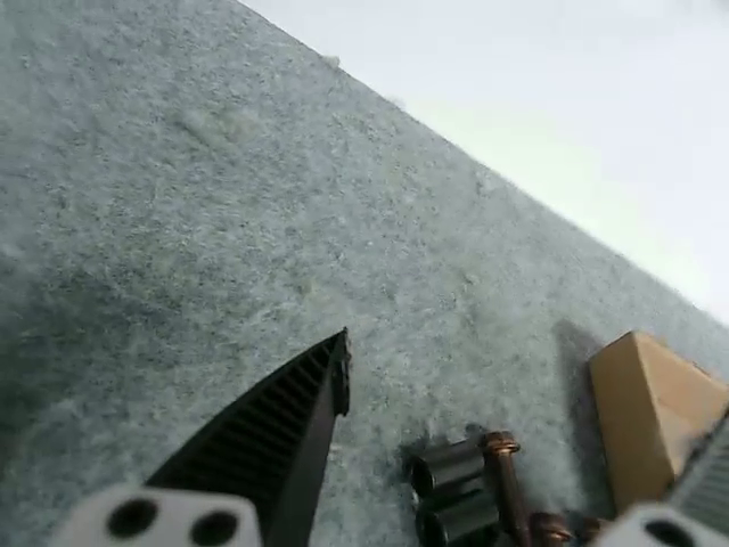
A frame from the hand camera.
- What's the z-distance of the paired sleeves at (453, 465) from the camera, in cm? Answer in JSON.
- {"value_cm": 22.7}
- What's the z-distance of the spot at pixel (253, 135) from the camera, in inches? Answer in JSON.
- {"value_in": 12.3}
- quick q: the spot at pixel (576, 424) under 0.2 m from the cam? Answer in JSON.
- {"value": false}
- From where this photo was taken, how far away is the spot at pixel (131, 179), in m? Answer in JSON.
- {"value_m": 0.243}
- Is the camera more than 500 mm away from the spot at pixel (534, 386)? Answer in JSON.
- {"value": false}
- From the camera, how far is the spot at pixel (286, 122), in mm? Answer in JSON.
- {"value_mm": 337}
